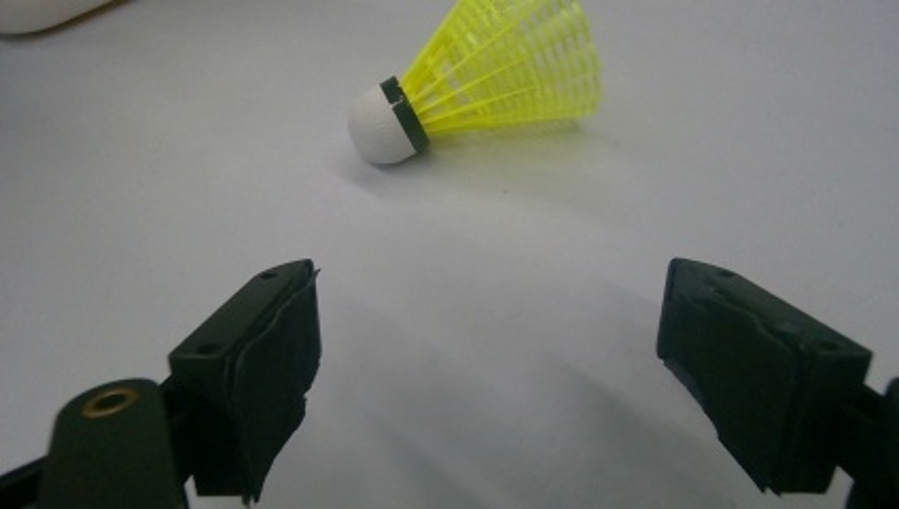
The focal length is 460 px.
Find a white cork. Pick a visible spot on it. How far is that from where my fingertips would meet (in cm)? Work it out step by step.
Where the fingertips would meet: pixel (485, 281), depth: about 11.2 cm
White cork: pixel (382, 128), depth: about 15.5 cm
Ahead = object depth - fingertip depth = 15.5 - 11.2 = 4.3 cm
Right of the fingertips: about -3.1 cm
Down from the fingertips: about -4.9 cm
Total distance = sqrt(ahead^2 + right^2 + down^2) = sqrt(4.3^2 + (-3.1)^2 + (-4.9)^2) = 7.2 cm
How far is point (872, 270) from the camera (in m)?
0.13
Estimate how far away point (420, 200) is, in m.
0.16
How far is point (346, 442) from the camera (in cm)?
11.2
